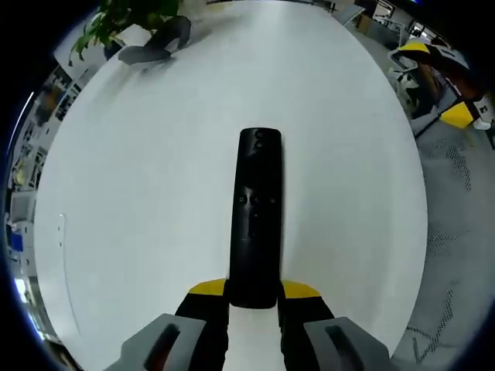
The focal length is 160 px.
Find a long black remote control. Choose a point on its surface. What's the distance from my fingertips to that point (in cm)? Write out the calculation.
Where the fingertips would meet: at (253, 261), depth ≈ 12.4 cm
Long black remote control: at (253, 282), depth ≈ 10.1 cm
Forward = object depth - fingertip depth = 10.1 - 12.4 = -2.3 cm
Right of the fingertips ≈ 0.1 cm
Down from the fingertips ≈ 0.7 cm
Straight-line distance = √(forward² + right² + down²) = √((-2.3)² + 0.1² + 0.7²) = 2.4 cm
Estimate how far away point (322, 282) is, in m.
0.119
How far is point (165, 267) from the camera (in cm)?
12.5
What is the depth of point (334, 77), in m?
0.172
